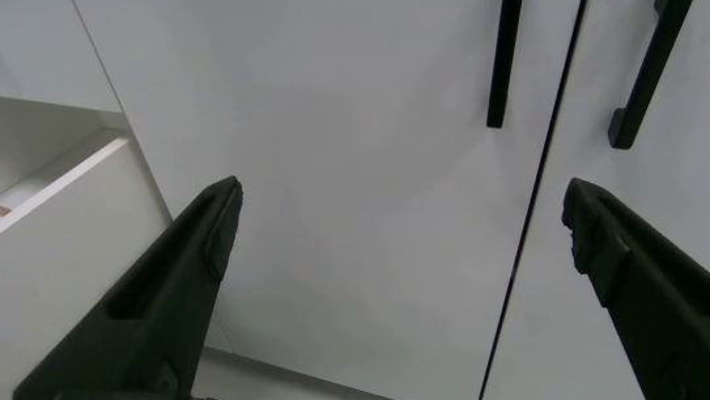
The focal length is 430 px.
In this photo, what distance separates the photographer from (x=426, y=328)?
0.48m

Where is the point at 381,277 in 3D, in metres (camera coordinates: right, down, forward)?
(0.027, 0.083, 0.450)

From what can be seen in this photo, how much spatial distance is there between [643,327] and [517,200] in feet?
0.86

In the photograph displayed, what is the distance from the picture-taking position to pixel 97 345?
0.227 feet

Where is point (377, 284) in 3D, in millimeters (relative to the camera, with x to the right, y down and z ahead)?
(24, 92, 459)

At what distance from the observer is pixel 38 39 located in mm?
403

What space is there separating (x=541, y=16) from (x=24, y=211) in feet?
1.45

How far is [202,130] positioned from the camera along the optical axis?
0.40m

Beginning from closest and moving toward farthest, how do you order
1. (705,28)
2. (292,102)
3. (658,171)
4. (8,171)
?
(705,28) → (658,171) → (292,102) → (8,171)

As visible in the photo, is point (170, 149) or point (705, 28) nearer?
point (705, 28)

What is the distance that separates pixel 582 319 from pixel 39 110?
79.9 centimetres

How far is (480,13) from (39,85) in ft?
1.44

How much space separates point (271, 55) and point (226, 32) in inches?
1.49

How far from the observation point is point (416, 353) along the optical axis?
522mm

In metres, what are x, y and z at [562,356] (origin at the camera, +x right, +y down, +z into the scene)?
(0.222, 0.168, 0.439)

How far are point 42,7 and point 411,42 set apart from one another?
12.93 inches

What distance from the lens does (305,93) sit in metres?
0.34

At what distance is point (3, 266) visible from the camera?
1.201 ft

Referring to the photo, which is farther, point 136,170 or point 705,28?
point 136,170

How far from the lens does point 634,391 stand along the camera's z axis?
0.44 m

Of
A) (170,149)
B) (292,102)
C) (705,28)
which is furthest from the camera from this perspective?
(170,149)

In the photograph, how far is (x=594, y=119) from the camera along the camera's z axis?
0.28 m

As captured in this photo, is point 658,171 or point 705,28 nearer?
point 705,28
